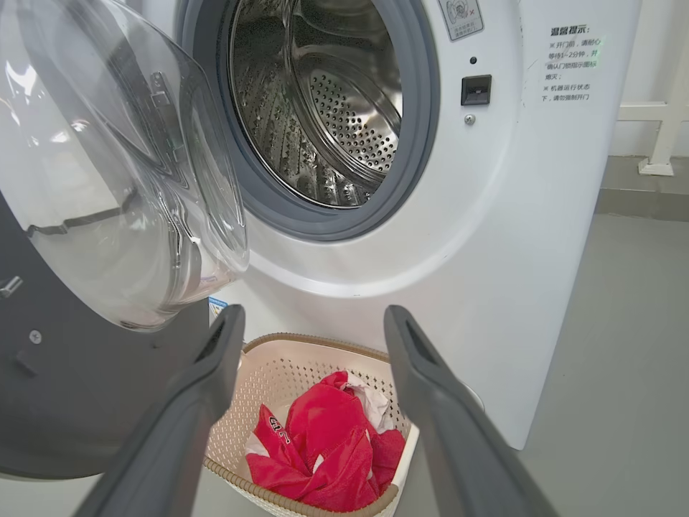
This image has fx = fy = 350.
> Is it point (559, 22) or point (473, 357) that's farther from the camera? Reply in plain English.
Point (473, 357) is the farther one.
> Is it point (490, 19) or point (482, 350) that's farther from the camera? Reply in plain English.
Point (482, 350) is the farther one.
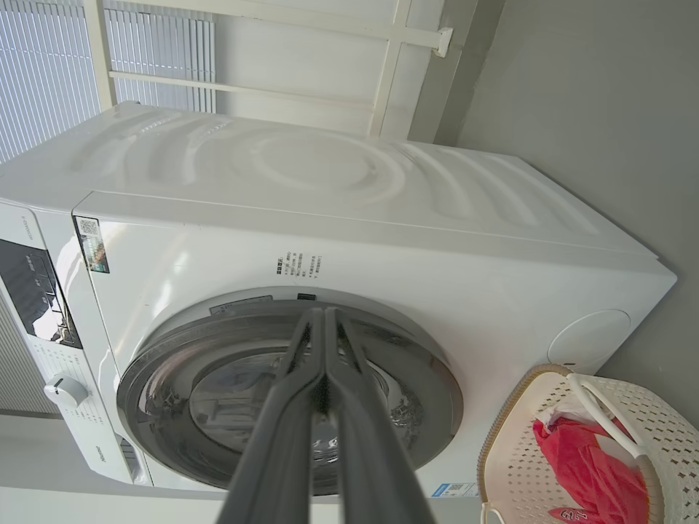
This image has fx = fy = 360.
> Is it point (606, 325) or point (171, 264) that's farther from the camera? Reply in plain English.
Point (606, 325) is the farther one.
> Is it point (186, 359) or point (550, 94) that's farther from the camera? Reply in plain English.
Point (550, 94) is the farther one.
